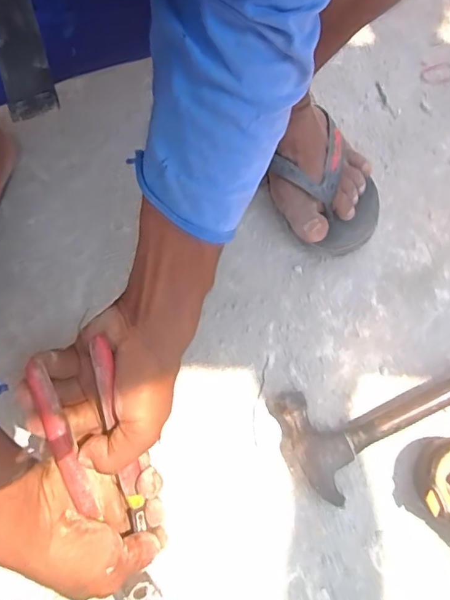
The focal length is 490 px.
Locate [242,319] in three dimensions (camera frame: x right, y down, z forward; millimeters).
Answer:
(17, 17, 469)

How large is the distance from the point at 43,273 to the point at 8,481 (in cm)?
23.2

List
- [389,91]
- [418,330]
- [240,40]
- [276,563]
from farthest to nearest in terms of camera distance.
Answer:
[389,91], [418,330], [276,563], [240,40]

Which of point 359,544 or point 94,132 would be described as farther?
point 94,132

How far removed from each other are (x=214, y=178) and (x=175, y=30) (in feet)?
0.268

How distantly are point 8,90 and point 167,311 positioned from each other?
15.1 centimetres

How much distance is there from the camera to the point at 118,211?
1.682ft

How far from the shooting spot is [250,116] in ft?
0.825

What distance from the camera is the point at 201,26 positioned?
0.240 metres

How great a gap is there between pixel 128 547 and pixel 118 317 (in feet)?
0.504

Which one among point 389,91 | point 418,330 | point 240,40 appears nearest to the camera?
point 240,40

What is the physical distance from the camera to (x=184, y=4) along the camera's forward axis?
244mm

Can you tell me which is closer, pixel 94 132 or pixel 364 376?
pixel 364 376

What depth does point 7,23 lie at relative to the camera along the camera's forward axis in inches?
8.79

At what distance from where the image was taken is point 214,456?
17.46 inches

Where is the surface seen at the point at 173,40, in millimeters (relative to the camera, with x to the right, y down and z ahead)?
(-29, -143, 259)

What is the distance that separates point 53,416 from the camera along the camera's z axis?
313mm

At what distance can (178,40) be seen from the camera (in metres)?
0.254

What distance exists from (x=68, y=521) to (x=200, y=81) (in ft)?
0.904

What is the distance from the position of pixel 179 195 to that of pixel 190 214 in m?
0.013

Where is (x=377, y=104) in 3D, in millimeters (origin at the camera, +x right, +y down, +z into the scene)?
(172, -220, 525)

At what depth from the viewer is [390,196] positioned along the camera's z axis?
498 millimetres

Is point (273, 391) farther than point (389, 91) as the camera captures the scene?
No
